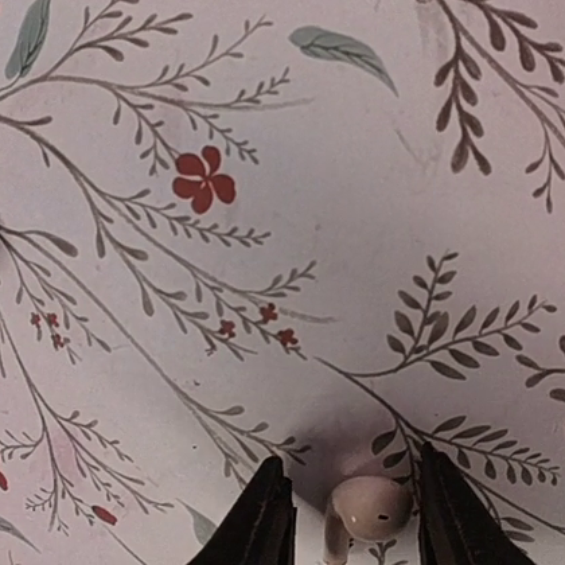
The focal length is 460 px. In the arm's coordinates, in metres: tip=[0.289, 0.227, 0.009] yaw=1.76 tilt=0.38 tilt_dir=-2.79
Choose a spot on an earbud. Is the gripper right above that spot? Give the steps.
Earbud: pixel (369, 507)
Where the gripper would land: (355, 474)
Gap right in the picture ≈ 0.003 m
Gap up in the picture ≈ -0.004 m
Picture right, in the arm's axes = (cos(yaw), sin(yaw)) = (cos(1.76), sin(1.76)) = (-0.188, 0.982)
Picture up, in the arm's axes = (-sin(yaw), cos(yaw)) = (-0.982, -0.188)
Move = gap right * picture right + gap up * picture up = 0.003 * (-0.188, 0.982) + (-0.004) * (-0.982, -0.188) = (0.003, 0.004) m
Goal = tip + move = (0.289, 0.227) + (0.003, 0.004) = (0.292, 0.231) m
Distance to move = sqrt(0.003^2 + 0.004^2) = 0.005 m
Lined up (within 0.02 m)? 0.005 < 0.02, so yes
